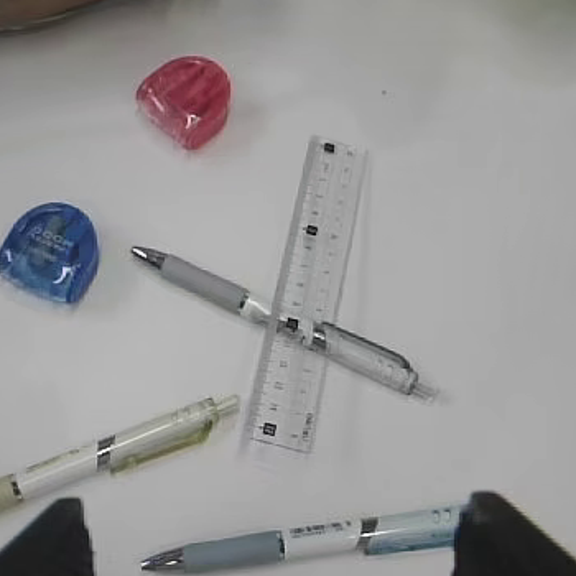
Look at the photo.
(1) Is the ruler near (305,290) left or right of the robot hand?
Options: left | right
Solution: right
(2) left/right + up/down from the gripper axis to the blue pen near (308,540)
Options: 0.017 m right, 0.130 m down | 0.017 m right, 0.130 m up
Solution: 0.017 m right, 0.130 m down
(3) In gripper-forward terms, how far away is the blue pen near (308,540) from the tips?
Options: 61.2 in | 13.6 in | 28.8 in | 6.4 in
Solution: 6.4 in
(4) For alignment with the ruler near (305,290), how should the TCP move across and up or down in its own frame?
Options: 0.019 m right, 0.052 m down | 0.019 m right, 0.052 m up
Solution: 0.019 m right, 0.052 m down
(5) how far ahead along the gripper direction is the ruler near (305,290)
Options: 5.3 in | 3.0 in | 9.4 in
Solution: 9.4 in
